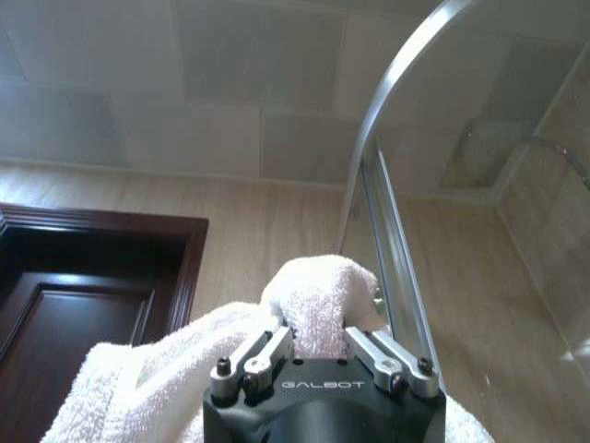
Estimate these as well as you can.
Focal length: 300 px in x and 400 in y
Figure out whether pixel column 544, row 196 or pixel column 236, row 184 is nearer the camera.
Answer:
Pixel column 544, row 196.
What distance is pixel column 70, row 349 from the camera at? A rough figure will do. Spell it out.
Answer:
One thousand eighty-three millimetres.
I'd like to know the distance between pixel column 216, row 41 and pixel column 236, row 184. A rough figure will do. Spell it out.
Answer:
Five hundred twenty millimetres.
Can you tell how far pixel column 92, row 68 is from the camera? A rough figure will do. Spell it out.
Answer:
One thousand two hundred twenty-seven millimetres.
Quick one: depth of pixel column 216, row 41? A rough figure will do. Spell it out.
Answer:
One thousand one hundred fifty-four millimetres.
